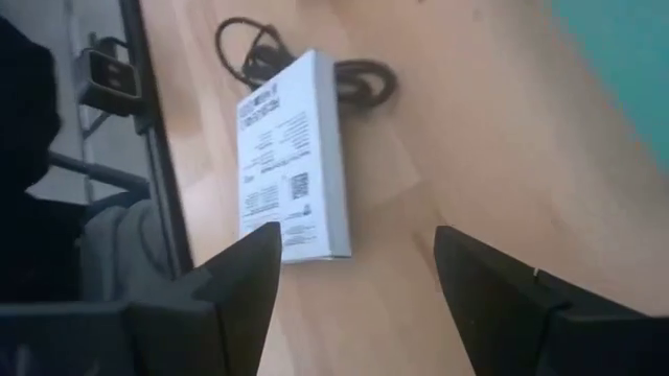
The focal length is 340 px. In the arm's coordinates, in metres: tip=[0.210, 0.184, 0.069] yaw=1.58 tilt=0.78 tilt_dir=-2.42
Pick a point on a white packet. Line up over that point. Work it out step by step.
White packet: at (290, 158)
Where the gripper would land: (435, 249)
Offset right in the picture ≈ -0.071 m
Offset up in the picture ≈ 0.052 m
Picture right, in the arm's axes = (cos(yaw), sin(yaw)) = (cos(1.58), sin(1.58)) = (-0.009, 1.000)
Picture up, in the arm's axes = (-sin(yaw), cos(yaw)) = (-1.000, -0.009)
Move = offset right · picture right + offset up · picture up = -0.071 · (-0.009, 1.000) + 0.052 · (-1.000, -0.009) = (-0.051, -0.071) m
New position = tip + move = (0.210, 0.184) + (-0.051, -0.071) = (0.159, 0.113) m
Distance to move = √((-0.051)² + (-0.071)²) = 0.087 m
Lined up already (within 0.02 m)? 0.087 ≥ 0.02, so no
